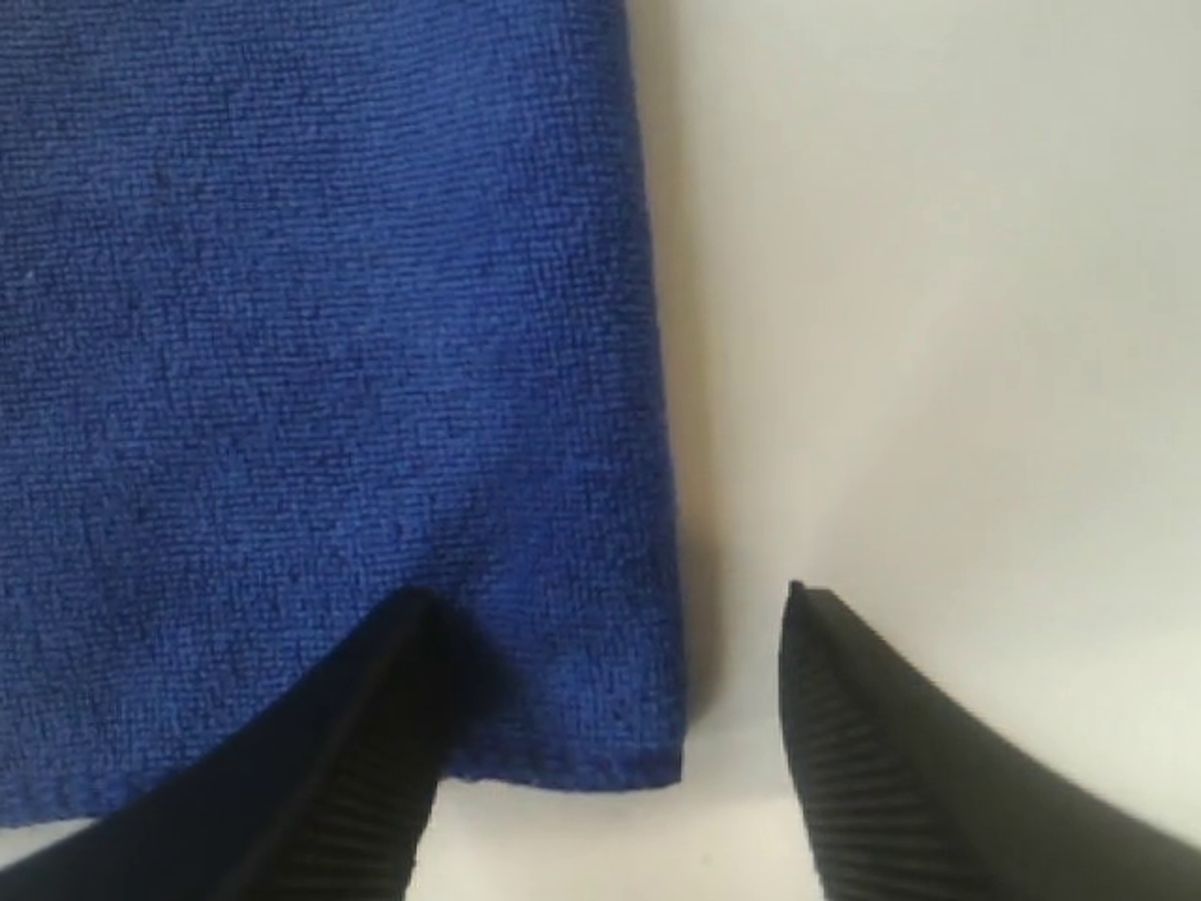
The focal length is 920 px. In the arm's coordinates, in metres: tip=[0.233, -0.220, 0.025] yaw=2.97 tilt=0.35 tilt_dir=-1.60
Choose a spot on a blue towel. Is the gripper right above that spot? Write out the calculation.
Blue towel: at (331, 336)
Where the gripper would land: (610, 655)
Gap right in the picture ≈ -0.036 m
Gap up in the picture ≈ 0.042 m
Picture right, in the arm's axes = (cos(yaw), sin(yaw)) = (cos(2.97), sin(2.97)) = (-0.985, 0.171)
Picture up, in the arm's axes = (-sin(yaw), cos(yaw)) = (-0.171, -0.985)
Move = gap right × picture right + gap up × picture up = -0.036 × (-0.985, 0.171) + 0.042 × (-0.171, -0.985) = (0.028, -0.048) m
Target = tip + move = (0.233, -0.220) + (0.028, -0.048) = (0.261, -0.268) m
Length of the move = √(0.028² + (-0.048)²) = 0.056 m
Lined up (within 0.02 m)? 0.056 ≥ 0.02, so no
